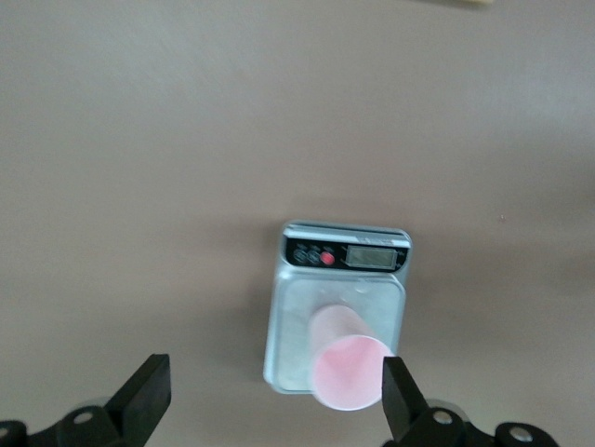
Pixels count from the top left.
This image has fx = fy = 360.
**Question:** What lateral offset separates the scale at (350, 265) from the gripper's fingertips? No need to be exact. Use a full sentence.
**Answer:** The sideways correction needed to align the end effector with the scale at (350, 265) is 6 centimetres to the right.

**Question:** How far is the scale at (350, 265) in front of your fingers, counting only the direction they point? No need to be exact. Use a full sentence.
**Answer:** For the fingertips to be even with the scale at (350, 265), the arm must advance 22 centimetres.

